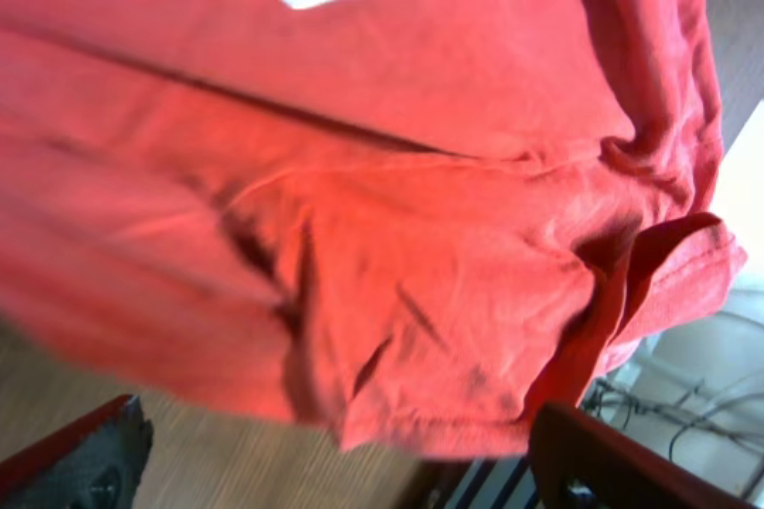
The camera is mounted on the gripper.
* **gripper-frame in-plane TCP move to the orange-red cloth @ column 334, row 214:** left: 0 inches and up: 1 inch
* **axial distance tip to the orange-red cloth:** 2 inches
